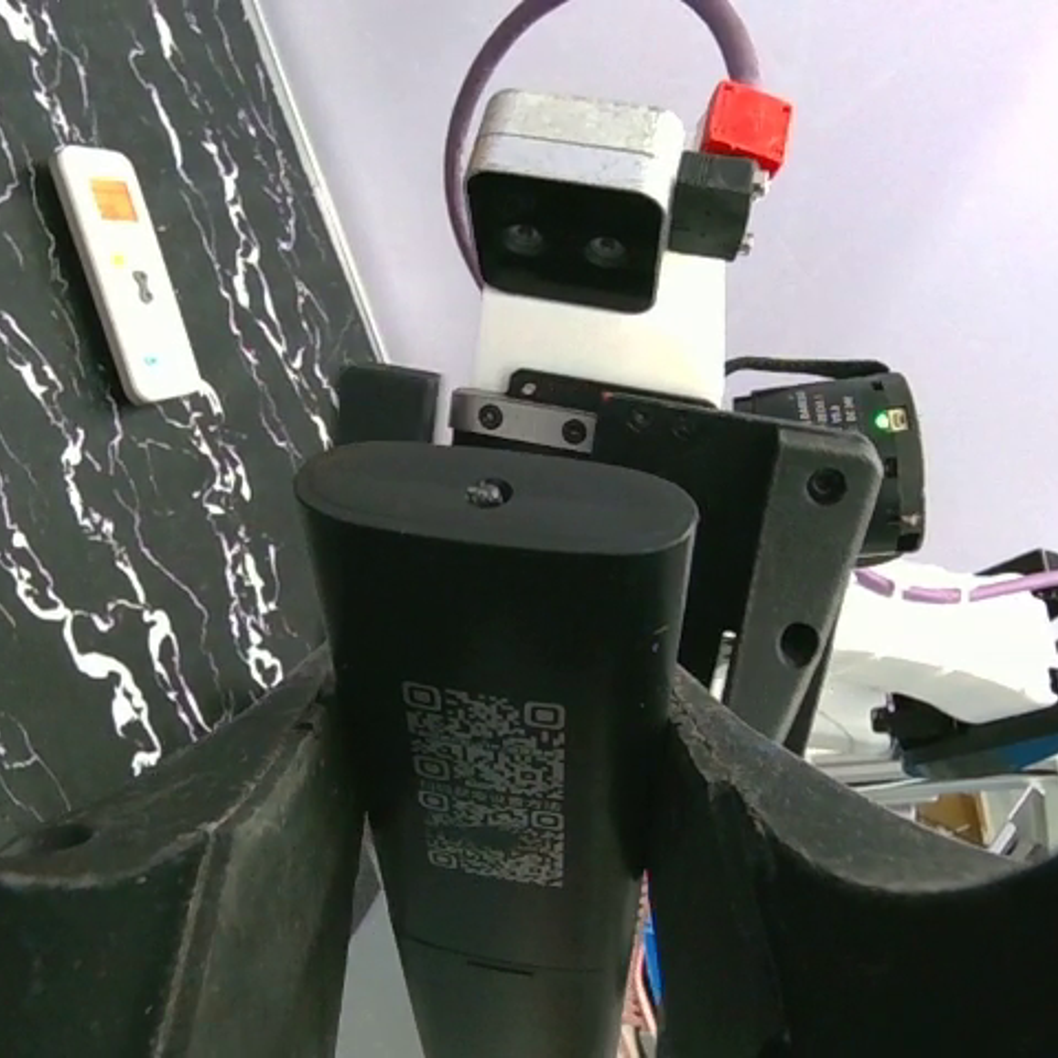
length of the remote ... 13.2 cm
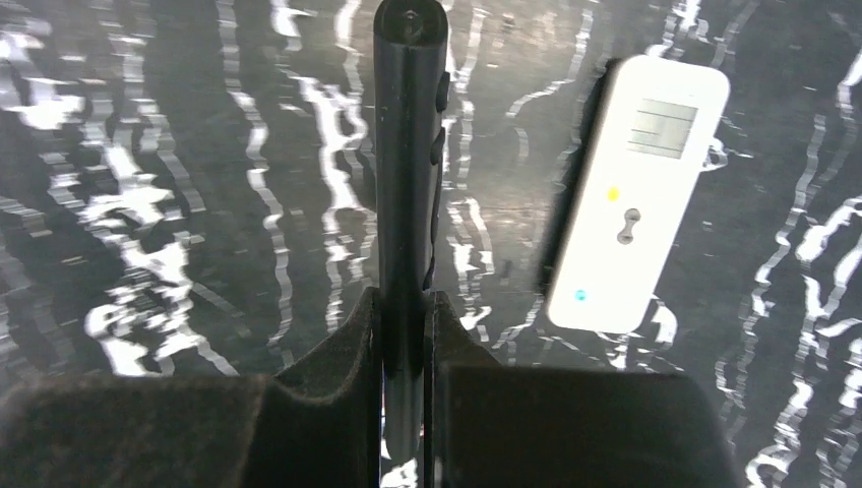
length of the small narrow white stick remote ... 13.0 cm
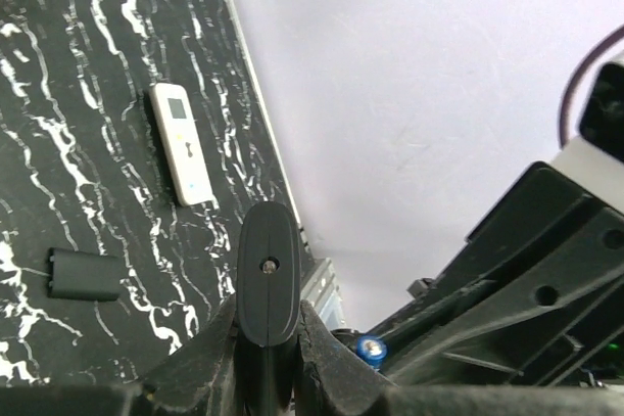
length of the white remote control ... 13.0 cm
